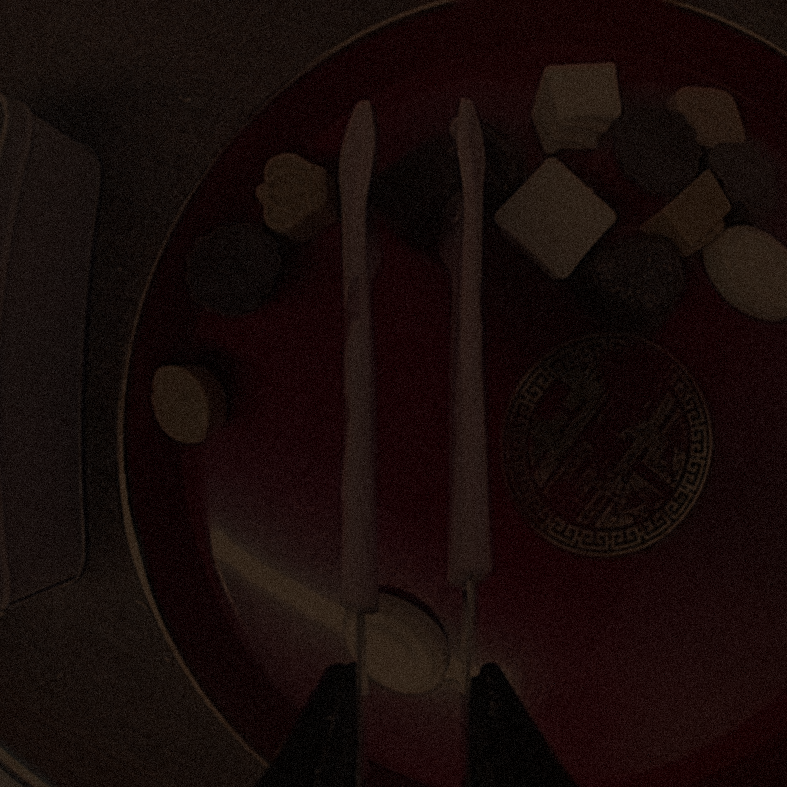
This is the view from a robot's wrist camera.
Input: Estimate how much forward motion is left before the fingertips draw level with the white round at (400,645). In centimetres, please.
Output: 5.0 cm
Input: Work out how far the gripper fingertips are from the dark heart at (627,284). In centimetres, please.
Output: 11.9 cm
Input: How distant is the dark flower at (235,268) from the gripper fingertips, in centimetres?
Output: 12.4 cm
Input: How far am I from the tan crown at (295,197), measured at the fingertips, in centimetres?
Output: 13.6 cm
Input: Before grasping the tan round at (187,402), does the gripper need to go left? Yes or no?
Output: Yes
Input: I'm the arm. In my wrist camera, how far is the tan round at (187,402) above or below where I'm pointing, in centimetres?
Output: Up: 1.9 cm
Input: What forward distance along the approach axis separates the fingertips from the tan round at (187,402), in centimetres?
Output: 8.3 cm
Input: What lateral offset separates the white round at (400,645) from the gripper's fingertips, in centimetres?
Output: Left: 0.3 cm
